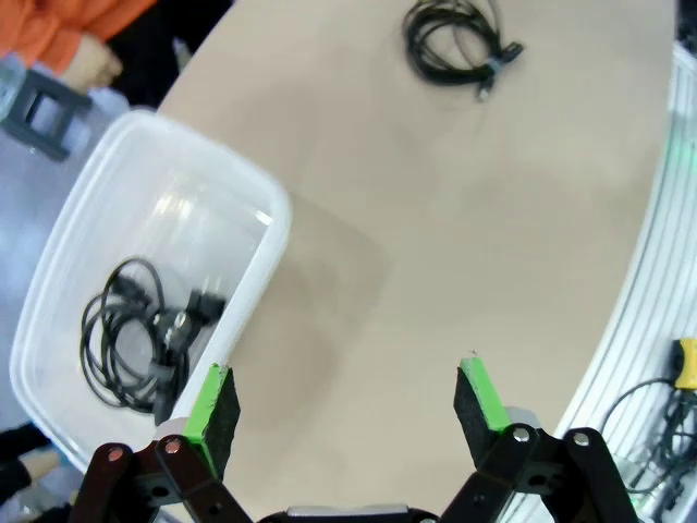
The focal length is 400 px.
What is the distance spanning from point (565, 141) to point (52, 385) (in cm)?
65.7

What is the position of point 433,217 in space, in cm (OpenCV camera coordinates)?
(8.9, -5.3, 40.0)

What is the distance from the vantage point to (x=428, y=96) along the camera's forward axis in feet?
1.349

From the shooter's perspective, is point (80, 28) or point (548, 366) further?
point (80, 28)

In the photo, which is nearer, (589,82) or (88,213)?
(88,213)

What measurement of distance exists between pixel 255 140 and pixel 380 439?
354 millimetres

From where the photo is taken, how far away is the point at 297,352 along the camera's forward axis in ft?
1.314

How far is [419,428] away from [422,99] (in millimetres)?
357

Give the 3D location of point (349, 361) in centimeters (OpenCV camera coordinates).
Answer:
(0.2, 9.4, 39.5)

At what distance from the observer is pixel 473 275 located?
0.392 metres

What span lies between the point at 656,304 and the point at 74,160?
6.643 feet

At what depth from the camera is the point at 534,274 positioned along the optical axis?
1.268 feet

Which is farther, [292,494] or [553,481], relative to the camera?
[292,494]

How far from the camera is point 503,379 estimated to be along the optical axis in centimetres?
38.0

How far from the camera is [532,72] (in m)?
0.404

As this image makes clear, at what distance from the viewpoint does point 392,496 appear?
379mm

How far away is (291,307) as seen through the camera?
15.93 inches
